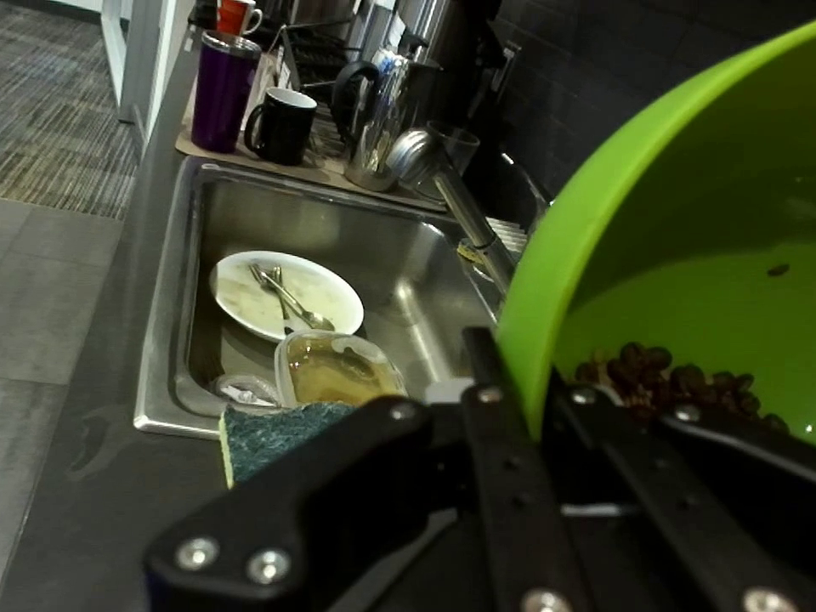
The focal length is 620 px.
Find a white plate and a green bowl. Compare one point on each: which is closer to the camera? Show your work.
White plate: pixel (327, 296), depth ≈ 90.8 cm
Green bowl: pixel (766, 172), depth ≈ 19.6 cm
Comparison: 19.6 < 90.8
Closer: green bowl
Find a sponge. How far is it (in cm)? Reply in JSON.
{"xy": [259, 436], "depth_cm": 45.2}
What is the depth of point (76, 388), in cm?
45.9
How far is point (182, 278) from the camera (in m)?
0.63
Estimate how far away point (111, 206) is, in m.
2.53
